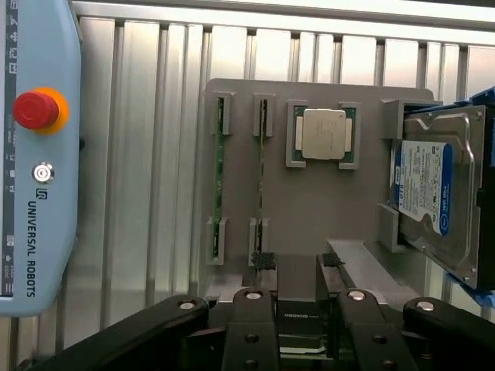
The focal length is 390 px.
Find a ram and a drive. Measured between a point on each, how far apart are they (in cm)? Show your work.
Ram: pixel (261, 178), depth ≈ 35.0 cm
Drive: pixel (432, 187), depth ≈ 26.6 cm
Offset across the image ≈ 12.1 cm
Depth offset = 35.0 - 26.6 = 8.4 cm
Total distance = √(offset across the image² + depth offset²) = √(12.1² + 8.4²) = 14.7 cm
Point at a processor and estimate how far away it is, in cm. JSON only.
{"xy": [324, 134], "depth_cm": 34.1}
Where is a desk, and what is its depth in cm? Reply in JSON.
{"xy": [144, 149], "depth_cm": 35.5}
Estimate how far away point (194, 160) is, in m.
0.358
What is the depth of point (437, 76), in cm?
36.7
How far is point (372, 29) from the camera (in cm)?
36.3
